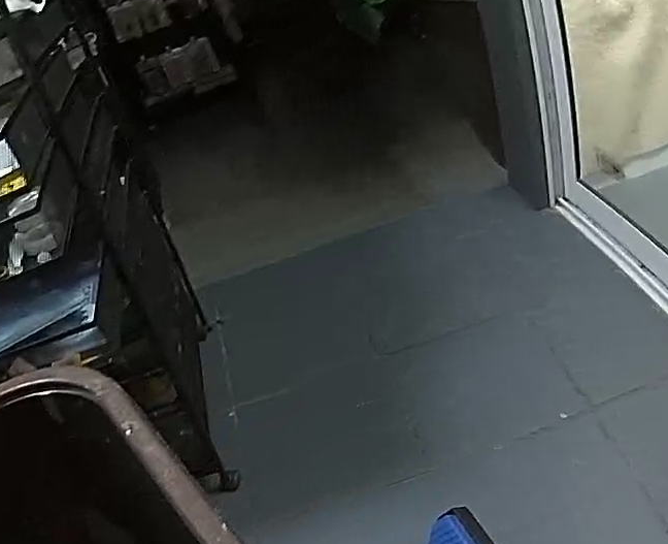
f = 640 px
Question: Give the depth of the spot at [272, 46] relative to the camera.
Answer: Roughly 331.9 cm.

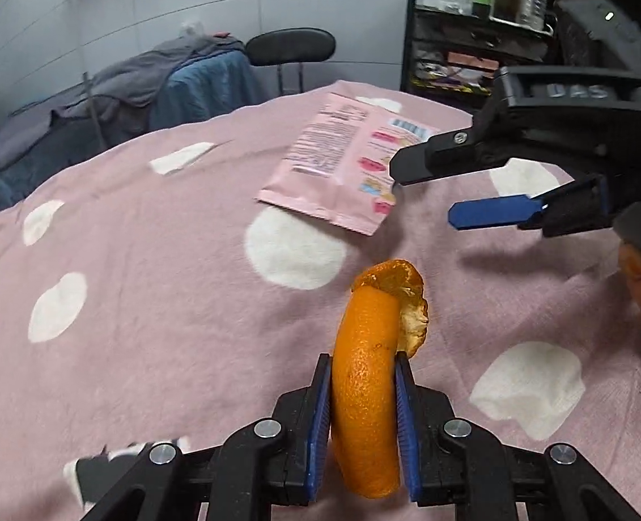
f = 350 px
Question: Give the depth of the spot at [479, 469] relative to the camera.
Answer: Roughly 5.7 cm.

